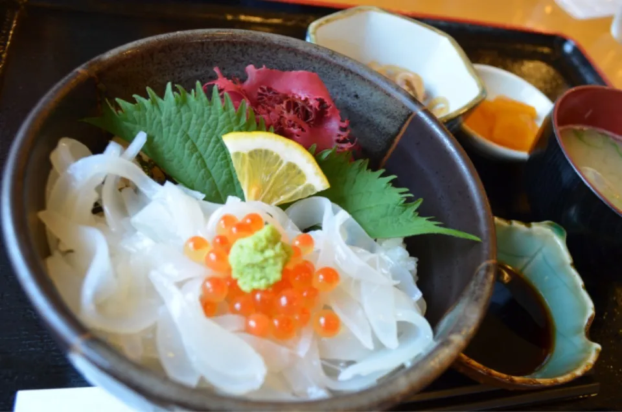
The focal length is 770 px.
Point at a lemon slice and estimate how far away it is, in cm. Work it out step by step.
Position in the image: (274, 168)
Opposite edges: (222, 139), (326, 188)
Size in pixels = √((326 - 222)² + (188 - 139)²) = 115 px
Real size ≈ 4.4 cm
Depth = focal length × real size / size in pixels = 770 × 4.4 / 115 = 29.5 cm
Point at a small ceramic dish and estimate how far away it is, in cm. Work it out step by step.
Position in the image: (403, 52)
Opposite edges: (322, 17), (484, 90)
Size in pixels = √((484 - 322)² + (90 - 17)²) = 178 px
Real size ≈ 9.9 cm
Depth = focal length × real size / size in pixels = 770 × 9.9 / 178 = 42.8 cm
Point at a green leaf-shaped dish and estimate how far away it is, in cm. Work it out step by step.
Position in the image: (557, 295)
Opposite edges: (539, 223), (552, 385)
Size in pixels = √((552 - 539)² + (385 - 223)²) = 163 px
Real size ≈ 7.1 cm
Depth = focal length × real size / size in pixels = 770 × 7.1 / 163 = 33.5 cm
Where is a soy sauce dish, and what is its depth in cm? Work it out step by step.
Position in the image: (532, 313)
Opposite edges: (525, 389), (541, 221)
Size in pixels = √((541 - 525)² + (389 - 221)²) = 169 px
Real size ≈ 7.4 cm
Depth = focal length × real size / size in pixels = 770 × 7.4 / 169 = 33.7 cm
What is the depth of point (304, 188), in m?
0.302
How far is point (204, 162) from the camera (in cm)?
30.5
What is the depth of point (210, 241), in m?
0.282
